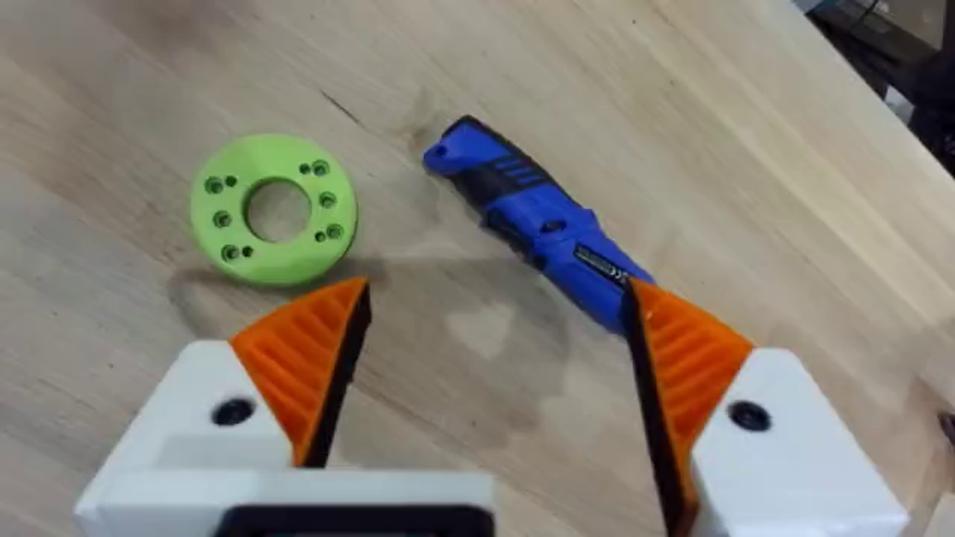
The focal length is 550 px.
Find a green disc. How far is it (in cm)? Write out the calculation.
Location: (275, 209)
Opposite edges: (274, 134), (274, 284)
Span in the image = 284 - 134 = 150 px
Actual span ≈ 8.4 cm
Distance = focal length · actual span / span in the image = 550 · 8.4 / 150 = 30.8 cm
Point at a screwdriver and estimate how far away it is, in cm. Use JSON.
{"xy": [540, 225], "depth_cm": 32.3}
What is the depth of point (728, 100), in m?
0.420
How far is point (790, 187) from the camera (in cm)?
43.7
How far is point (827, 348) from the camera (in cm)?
44.5
